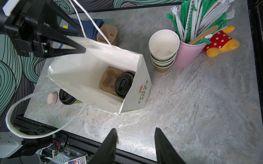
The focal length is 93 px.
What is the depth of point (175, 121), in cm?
36.6
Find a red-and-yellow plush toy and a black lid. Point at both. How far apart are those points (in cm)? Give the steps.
Red-and-yellow plush toy: at (222, 41), depth ≈ 34.5 cm
Black lid: at (123, 83), depth ≈ 30.5 cm
Difference across the image ≈ 39.0 cm
Depth difference = 34.5 − 30.5 = 4.0 cm
Straight-line distance = √(difference across the image² + depth difference²) = √(39.0² + 4.0²) = 39.2 cm
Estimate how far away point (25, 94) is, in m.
0.59
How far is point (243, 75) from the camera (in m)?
0.35
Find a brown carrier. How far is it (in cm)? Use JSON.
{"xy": [106, 81], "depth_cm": 38.4}
